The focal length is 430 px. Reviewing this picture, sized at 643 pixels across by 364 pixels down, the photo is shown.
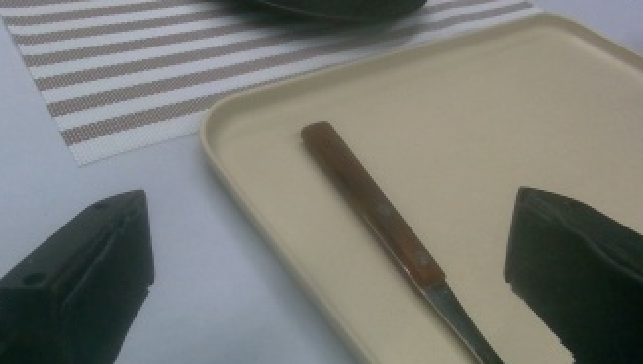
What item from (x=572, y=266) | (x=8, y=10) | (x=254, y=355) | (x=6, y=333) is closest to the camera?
(x=6, y=333)

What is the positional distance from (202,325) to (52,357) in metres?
0.099

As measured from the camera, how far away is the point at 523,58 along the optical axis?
13.95 inches

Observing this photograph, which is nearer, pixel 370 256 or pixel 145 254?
pixel 145 254

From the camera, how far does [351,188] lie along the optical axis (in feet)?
0.671

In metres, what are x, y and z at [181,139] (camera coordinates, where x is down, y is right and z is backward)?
(-0.022, -0.071, -0.213)

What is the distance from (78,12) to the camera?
26.9 cm

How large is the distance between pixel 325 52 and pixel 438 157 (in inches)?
4.42

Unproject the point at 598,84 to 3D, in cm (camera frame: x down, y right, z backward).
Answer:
(-7.7, 21.5, -35.2)

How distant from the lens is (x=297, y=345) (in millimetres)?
157

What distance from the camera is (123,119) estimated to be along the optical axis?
0.214 m

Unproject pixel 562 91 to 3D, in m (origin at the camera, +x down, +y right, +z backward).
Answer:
(-0.066, 0.176, -0.329)

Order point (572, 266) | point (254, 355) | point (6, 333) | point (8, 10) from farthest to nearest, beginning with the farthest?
point (8, 10) > point (254, 355) > point (572, 266) > point (6, 333)

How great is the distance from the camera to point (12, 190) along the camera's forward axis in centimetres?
17.1

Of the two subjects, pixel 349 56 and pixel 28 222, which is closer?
pixel 28 222

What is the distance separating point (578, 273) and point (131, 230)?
8.0 centimetres

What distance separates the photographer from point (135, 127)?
21.2 cm

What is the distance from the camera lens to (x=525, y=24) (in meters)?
0.389

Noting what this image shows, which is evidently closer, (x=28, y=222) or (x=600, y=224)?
(x=600, y=224)

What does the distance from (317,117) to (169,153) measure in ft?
0.280

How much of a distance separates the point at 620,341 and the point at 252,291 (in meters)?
0.123

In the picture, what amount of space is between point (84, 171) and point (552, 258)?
18.4 cm

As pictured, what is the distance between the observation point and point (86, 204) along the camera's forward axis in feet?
0.575
